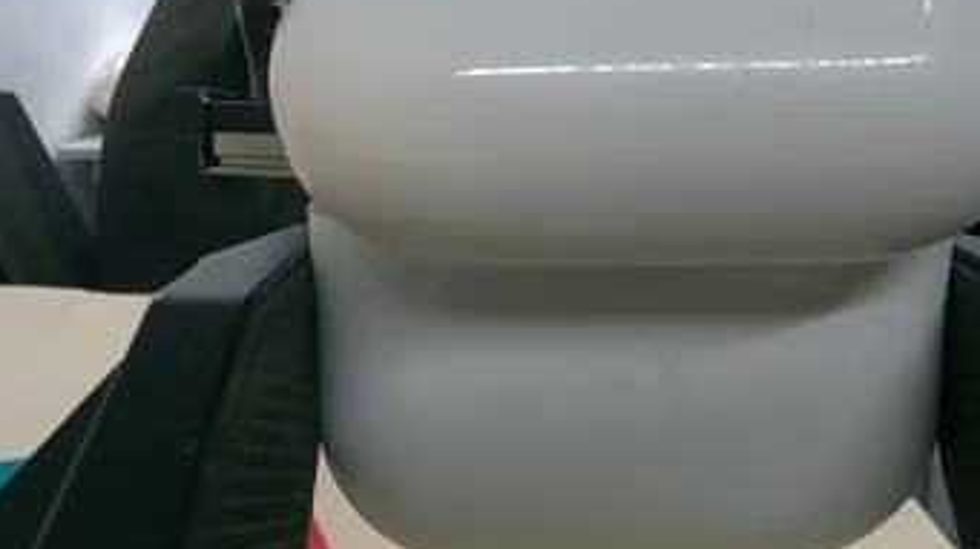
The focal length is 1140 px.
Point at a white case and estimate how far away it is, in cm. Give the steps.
Pixel: (645, 260)
Opposite edges: (309, 226), (945, 273)
Apparent size = √((945 − 309)² + (273 − 226)²) = 638 px
Physical size ≈ 4.9 cm
Depth = focal length × physical size ÷ apparent size = 1140 × 4.9 ÷ 638 = 8.8 cm
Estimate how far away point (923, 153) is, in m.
0.07
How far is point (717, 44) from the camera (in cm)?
7.5
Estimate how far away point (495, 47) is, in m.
0.07
